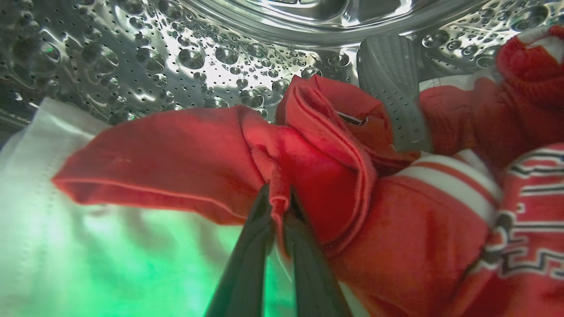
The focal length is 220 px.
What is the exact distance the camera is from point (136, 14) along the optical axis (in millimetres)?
210

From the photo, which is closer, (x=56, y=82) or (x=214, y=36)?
(x=56, y=82)

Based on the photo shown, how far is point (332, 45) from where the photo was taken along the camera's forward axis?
0.27m

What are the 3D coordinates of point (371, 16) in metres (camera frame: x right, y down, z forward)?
(0.110, -0.186, 0.255)

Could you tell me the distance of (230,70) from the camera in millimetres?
252

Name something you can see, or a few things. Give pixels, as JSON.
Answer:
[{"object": "washing machine", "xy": [176, 53]}, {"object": "clothes", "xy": [184, 159]}]

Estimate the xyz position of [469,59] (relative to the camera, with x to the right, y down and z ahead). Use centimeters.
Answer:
(18.2, -10.7, 19.9)

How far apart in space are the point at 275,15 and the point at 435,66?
0.654 ft

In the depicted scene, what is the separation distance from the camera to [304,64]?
0.27 m

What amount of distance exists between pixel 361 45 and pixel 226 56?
0.514ft

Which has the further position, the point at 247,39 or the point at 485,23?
the point at 247,39

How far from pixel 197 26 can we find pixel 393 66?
0.22m

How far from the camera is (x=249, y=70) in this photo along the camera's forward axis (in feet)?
0.85

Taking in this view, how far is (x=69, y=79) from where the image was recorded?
0.544 feet

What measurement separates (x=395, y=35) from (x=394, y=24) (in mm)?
36

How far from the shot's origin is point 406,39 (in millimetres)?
225

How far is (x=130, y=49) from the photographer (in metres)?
0.20
